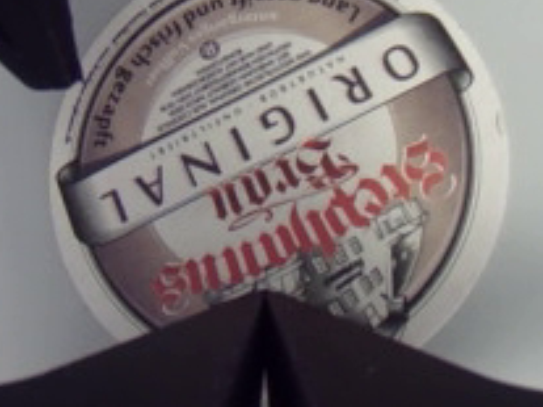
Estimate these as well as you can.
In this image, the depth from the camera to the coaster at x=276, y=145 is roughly 12.4 cm.
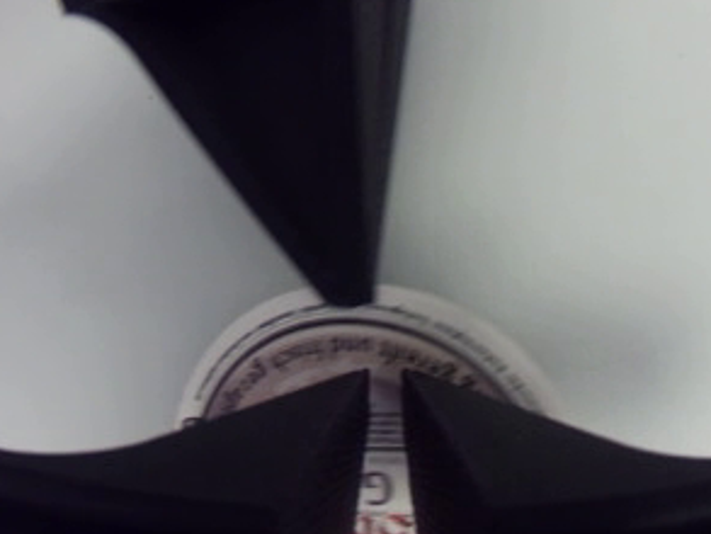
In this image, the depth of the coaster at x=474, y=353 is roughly 13.7 cm.
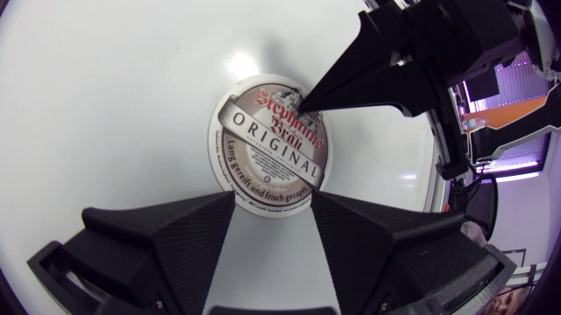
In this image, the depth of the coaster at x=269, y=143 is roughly 13.1 cm.
